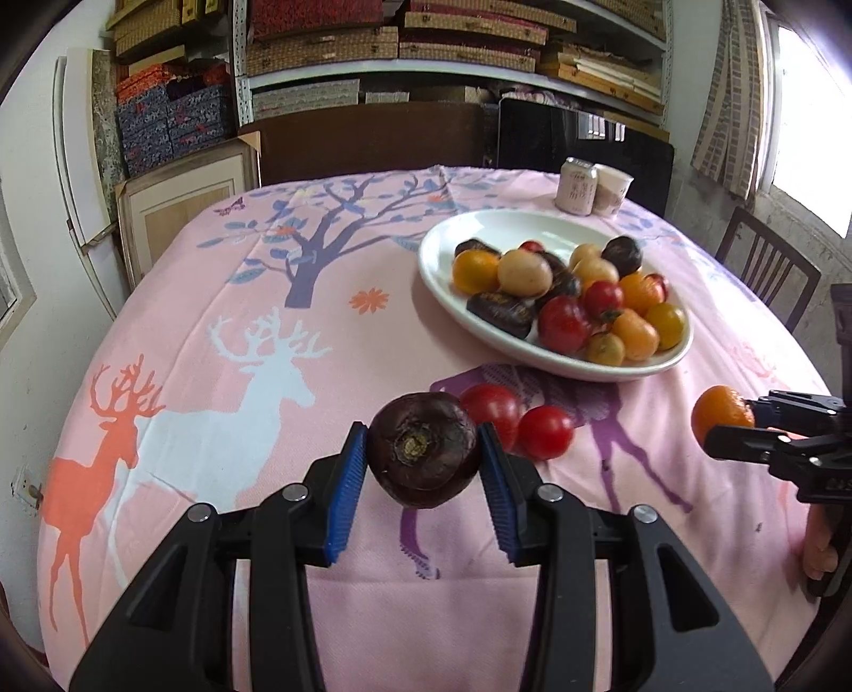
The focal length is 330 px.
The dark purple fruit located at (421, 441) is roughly 3.9 centimetres across.
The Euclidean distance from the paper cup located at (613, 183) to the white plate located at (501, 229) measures 28.2 centimetres.
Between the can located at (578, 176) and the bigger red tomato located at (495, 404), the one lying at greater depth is the can.
